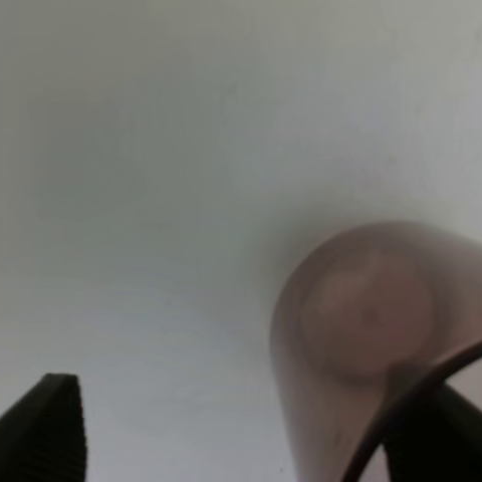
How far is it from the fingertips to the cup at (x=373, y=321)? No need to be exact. about 0.06 meters
